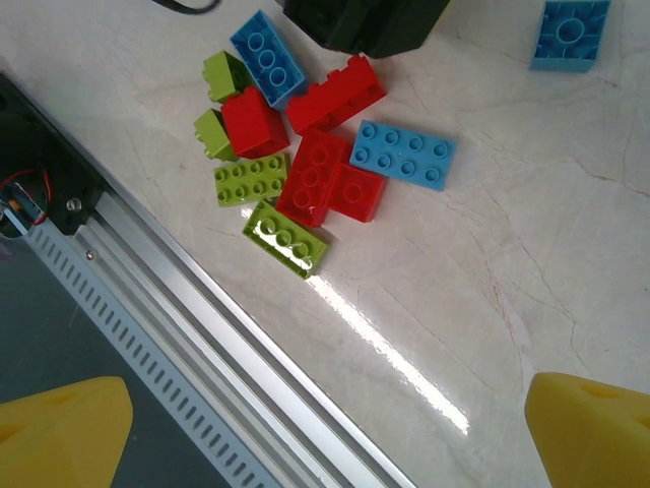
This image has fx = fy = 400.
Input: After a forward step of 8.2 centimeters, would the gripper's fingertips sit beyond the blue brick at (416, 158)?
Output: No.
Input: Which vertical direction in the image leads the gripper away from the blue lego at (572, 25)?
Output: Down.
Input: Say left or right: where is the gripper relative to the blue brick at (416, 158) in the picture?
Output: Left.
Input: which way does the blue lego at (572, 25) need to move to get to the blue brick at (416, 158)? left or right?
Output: Left.
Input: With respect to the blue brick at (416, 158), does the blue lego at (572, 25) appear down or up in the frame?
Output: Up.
